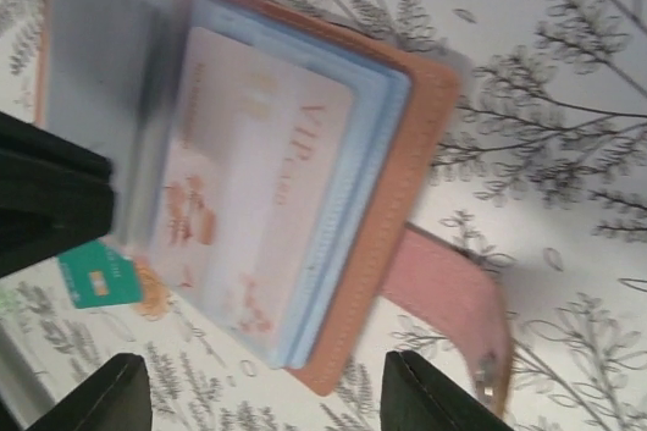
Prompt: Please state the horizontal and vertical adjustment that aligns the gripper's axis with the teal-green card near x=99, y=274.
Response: Left by 75 mm, then down by 56 mm.

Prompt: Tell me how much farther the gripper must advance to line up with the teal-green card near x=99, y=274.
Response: 115 mm.

